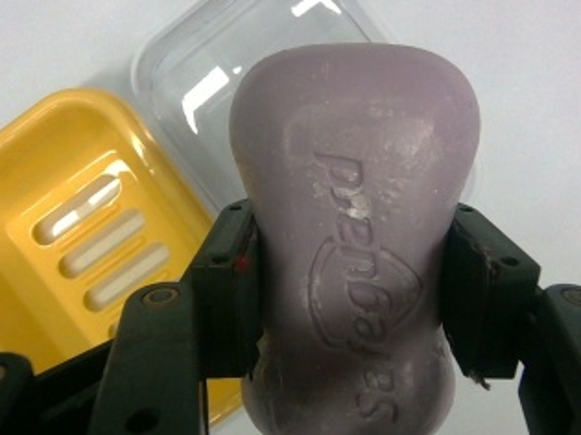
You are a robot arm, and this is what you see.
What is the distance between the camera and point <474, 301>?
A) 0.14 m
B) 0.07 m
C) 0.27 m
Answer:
B) 0.07 m
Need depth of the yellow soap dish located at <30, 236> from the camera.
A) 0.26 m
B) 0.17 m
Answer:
B) 0.17 m
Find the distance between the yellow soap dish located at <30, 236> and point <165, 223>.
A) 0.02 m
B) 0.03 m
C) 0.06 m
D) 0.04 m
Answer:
C) 0.06 m
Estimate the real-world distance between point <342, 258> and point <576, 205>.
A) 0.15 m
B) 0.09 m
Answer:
A) 0.15 m
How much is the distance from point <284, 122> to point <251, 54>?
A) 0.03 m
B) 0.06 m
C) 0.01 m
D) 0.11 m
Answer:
D) 0.11 m
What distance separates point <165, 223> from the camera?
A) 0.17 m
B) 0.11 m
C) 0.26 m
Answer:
A) 0.17 m
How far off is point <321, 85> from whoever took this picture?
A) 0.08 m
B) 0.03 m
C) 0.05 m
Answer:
A) 0.08 m
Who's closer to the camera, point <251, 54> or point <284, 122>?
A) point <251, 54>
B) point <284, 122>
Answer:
B) point <284, 122>
